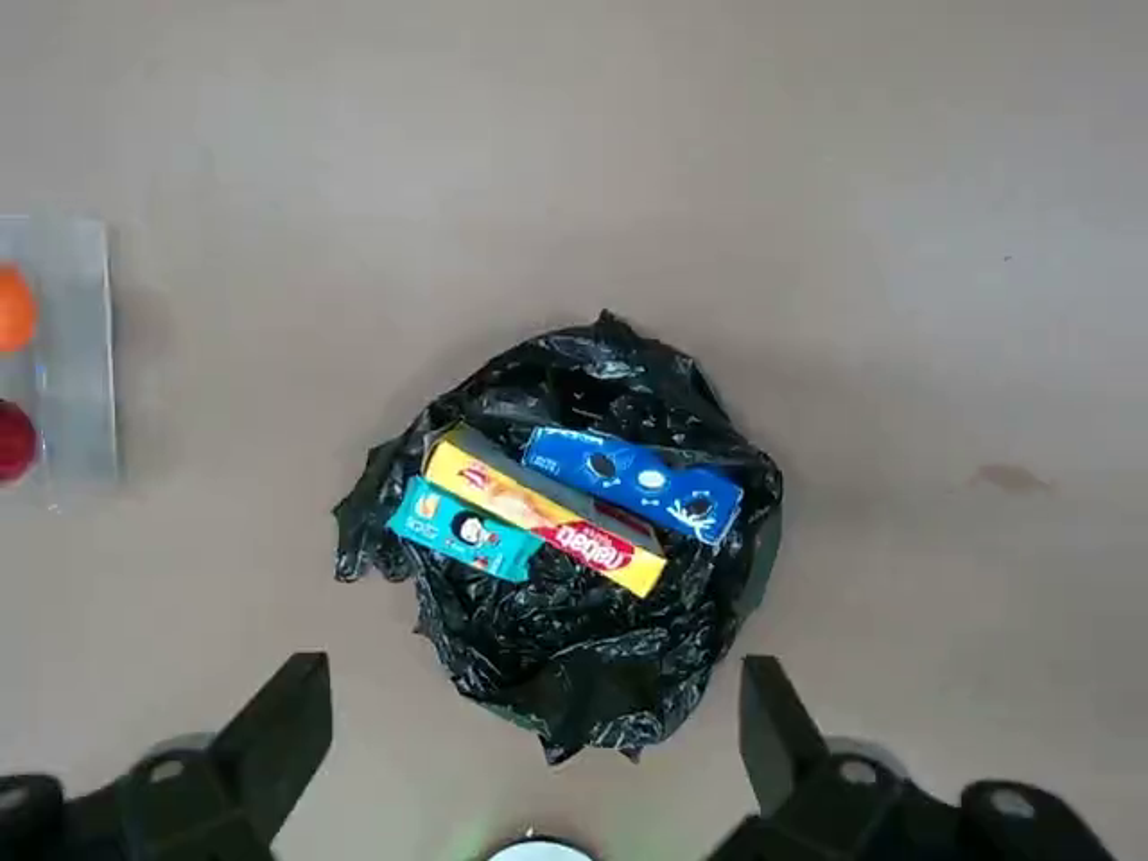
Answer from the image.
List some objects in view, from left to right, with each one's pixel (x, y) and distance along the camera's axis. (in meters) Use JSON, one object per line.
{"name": "orange ball", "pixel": [18, 307], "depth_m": 0.531}
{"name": "red ball", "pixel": [18, 436], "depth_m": 0.549}
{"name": "clear plastic container", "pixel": [63, 381], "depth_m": 0.600}
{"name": "teal packet", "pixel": [426, 515], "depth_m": 0.594}
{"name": "black plastic bag", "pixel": [567, 655], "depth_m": 0.643}
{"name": "yellow red box", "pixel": [625, 549], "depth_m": 0.539}
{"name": "blue box", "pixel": [700, 503], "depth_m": 0.562}

